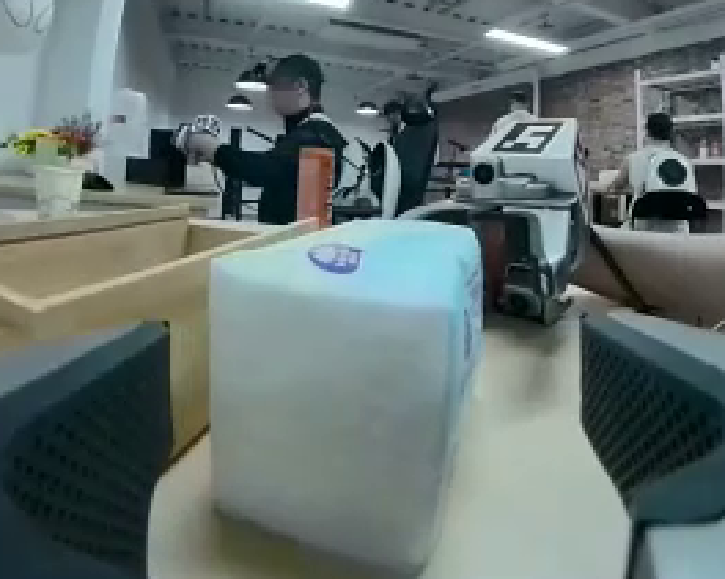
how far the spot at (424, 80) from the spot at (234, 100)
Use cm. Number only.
243.7
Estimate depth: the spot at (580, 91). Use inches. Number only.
178.8
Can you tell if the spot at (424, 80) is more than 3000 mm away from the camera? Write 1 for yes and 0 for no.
1
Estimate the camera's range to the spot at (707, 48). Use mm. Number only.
3274
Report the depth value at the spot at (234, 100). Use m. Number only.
4.516
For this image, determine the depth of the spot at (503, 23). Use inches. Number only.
167.9
